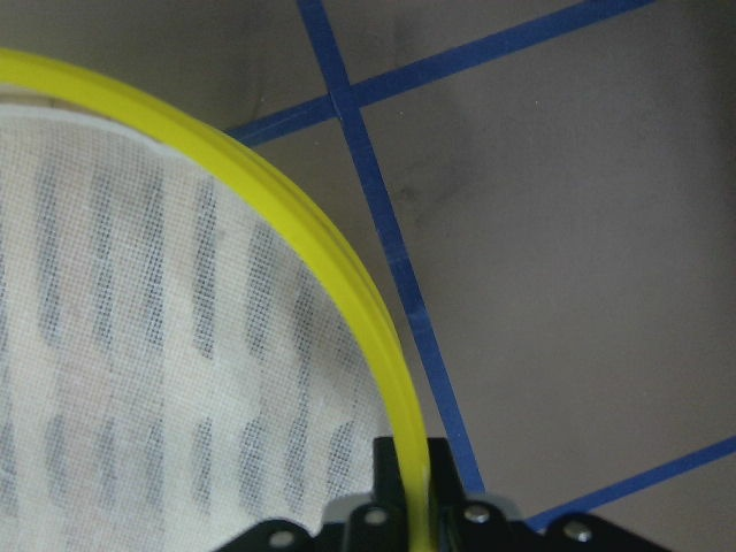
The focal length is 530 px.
Depth order question: does point <412, 151> come after point <58, 400> going away from the camera?
=> yep
Determine whether point <714, 519> or point <274, 352> is closer to the camera. Answer in a sentence.
=> Of point <714, 519> and point <274, 352>, the one in front from the camera's view is point <274, 352>.
depth of point <438, 396>
Answer in a sentence.
=> The distance from the camera to point <438, 396> is 0.266 m.
Is point <298, 459> nearer the camera than point <683, 409>, or is it the reverse? Answer in a sentence.
=> Comparing point <298, 459> and point <683, 409>, the smaller distance from the camera belongs to point <298, 459>.
Can you measure point <438, 396> to point <298, 459>? Answer in a sentence.
=> Point <298, 459> lies at a distance from point <438, 396> of about 0.110 m.
